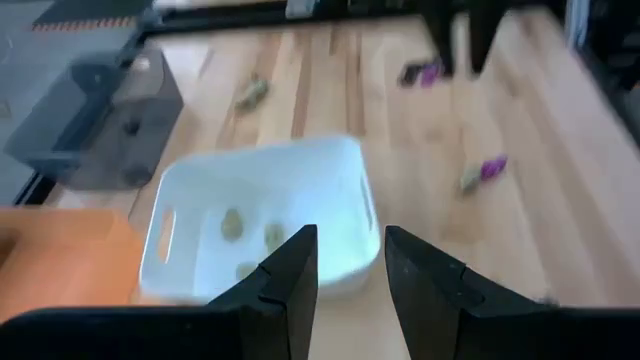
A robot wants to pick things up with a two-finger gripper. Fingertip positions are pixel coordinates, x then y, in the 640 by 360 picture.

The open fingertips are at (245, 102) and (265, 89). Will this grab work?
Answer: No

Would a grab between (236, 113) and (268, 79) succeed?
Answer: Yes

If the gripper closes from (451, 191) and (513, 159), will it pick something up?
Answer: Yes

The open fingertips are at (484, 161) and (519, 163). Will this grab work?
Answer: No

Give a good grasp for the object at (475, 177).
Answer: [[450, 166], [505, 187]]

